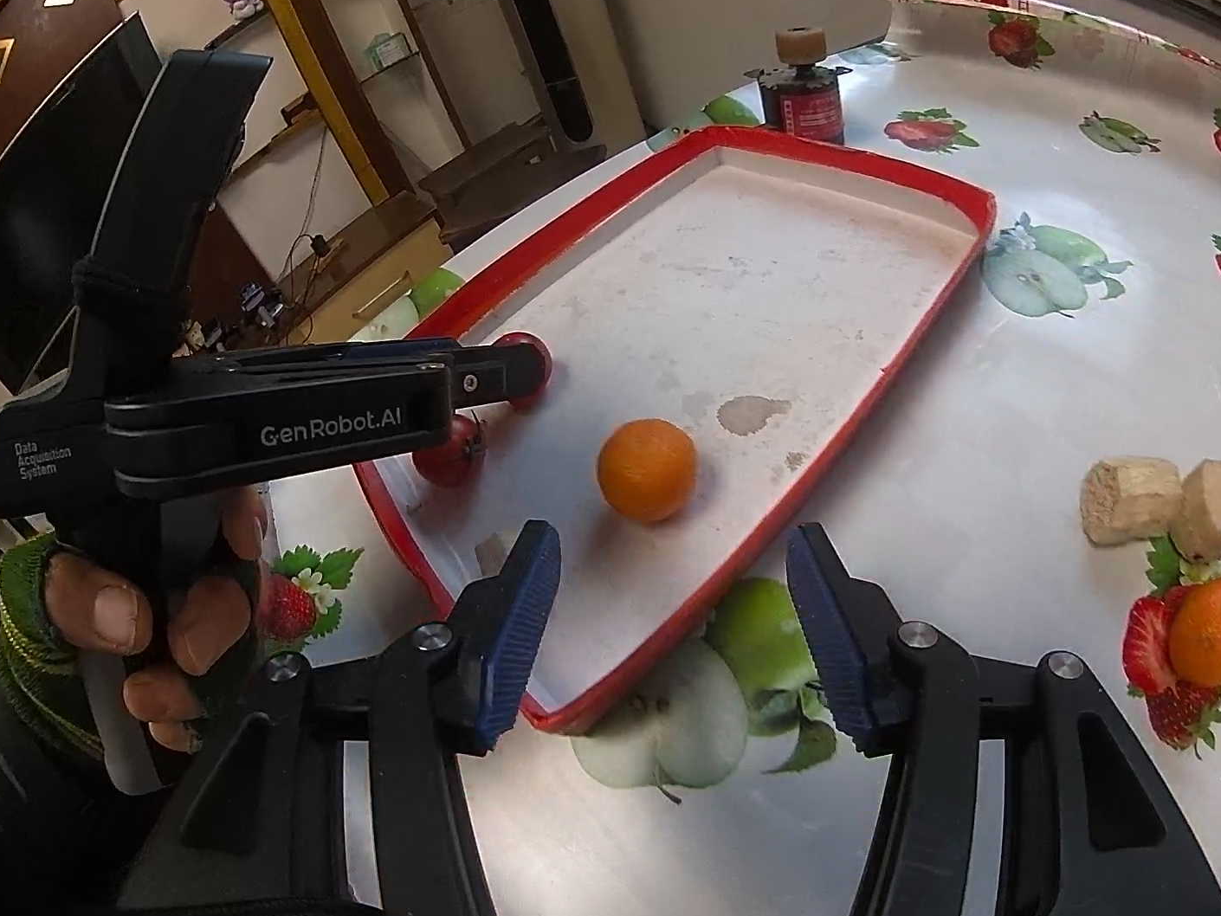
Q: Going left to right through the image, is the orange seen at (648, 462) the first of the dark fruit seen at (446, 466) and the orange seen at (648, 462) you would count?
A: no
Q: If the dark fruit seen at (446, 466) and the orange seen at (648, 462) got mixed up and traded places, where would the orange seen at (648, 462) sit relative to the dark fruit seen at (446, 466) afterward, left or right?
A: left
